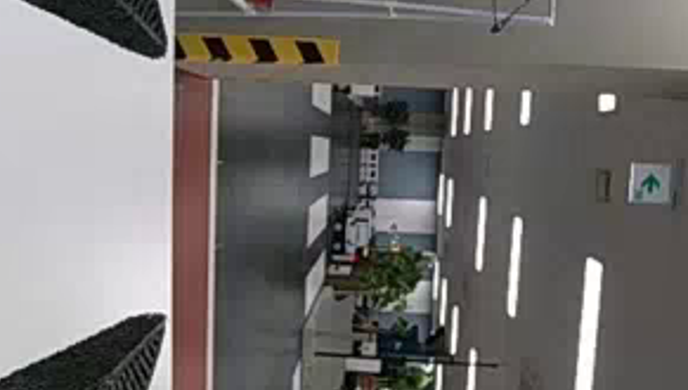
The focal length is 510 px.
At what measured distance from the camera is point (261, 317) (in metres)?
4.534

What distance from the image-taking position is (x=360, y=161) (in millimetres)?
10840

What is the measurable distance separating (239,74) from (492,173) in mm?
6208

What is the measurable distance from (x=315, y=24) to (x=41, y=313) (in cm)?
181.9

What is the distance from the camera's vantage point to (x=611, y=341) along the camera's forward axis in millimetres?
3567

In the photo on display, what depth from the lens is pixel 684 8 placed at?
6.104 feet

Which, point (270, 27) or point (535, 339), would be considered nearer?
point (270, 27)

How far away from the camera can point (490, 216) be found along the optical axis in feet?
25.989

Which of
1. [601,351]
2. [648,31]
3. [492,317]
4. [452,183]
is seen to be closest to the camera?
[648,31]

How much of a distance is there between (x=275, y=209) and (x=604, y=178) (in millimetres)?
2839

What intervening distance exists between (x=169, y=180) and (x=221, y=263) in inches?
117.20

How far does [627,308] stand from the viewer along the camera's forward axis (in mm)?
3355

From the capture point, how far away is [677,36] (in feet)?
6.135

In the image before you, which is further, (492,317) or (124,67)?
(492,317)

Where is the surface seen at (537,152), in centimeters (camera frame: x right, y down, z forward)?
(219.2, -48.2, 567.2)

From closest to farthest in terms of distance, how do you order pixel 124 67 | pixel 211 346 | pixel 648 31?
pixel 124 67 < pixel 648 31 < pixel 211 346

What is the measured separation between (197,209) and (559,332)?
11.618 feet

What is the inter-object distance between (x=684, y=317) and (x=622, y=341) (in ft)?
2.556

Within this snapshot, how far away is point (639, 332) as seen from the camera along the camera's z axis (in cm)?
317.4

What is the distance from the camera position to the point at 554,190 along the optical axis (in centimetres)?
504.7

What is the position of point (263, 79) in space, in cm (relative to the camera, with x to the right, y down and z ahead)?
(-41.7, -60.7, 269.2)

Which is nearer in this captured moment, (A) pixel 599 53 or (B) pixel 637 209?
(A) pixel 599 53

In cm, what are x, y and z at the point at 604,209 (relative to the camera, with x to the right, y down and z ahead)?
(200.0, 10.9, 383.2)
